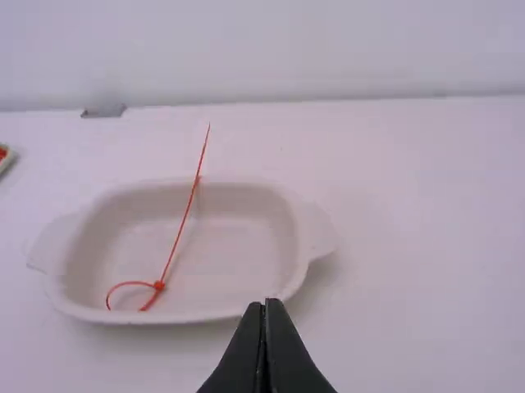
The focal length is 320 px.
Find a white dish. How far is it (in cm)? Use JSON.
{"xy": [252, 237], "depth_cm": 30.6}
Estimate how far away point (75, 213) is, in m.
0.281
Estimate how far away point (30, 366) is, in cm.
22.6
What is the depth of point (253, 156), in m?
0.411
